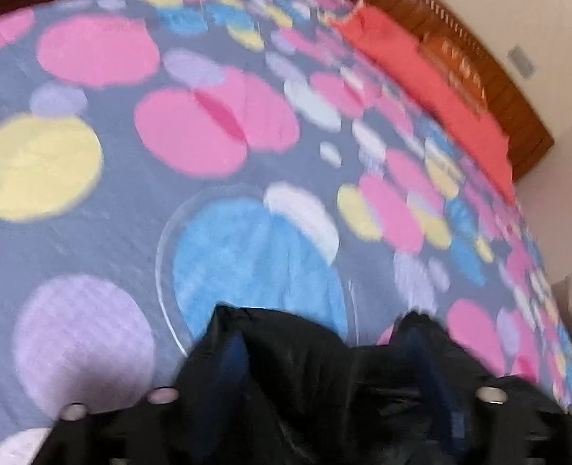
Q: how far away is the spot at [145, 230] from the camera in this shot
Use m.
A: The spot at [145, 230] sits about 0.198 m away.
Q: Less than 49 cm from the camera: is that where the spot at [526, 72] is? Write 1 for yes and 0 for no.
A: 0
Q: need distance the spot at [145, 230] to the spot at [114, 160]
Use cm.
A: roughly 6.4 cm
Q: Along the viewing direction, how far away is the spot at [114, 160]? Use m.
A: Maybe 0.211 m.
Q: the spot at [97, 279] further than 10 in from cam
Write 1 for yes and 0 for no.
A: 0
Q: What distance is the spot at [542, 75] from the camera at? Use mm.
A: Close to 1097 mm.
